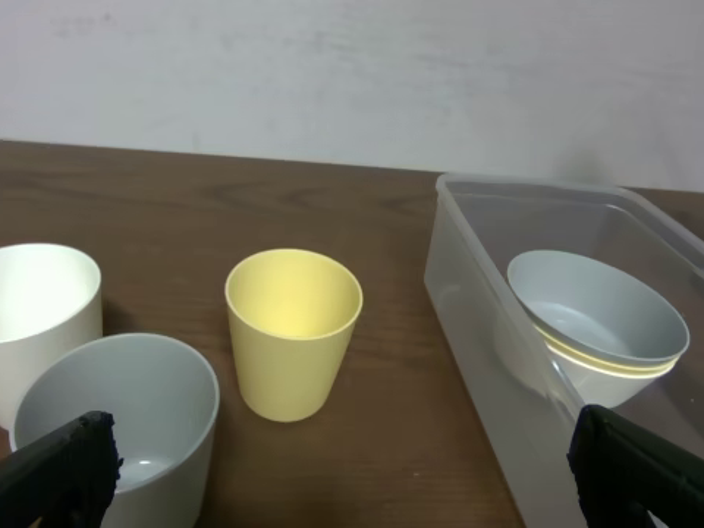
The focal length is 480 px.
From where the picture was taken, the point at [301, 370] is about 25.2 cm away.
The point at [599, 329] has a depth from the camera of 37.0 cm.
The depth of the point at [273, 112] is 56.3 cm.
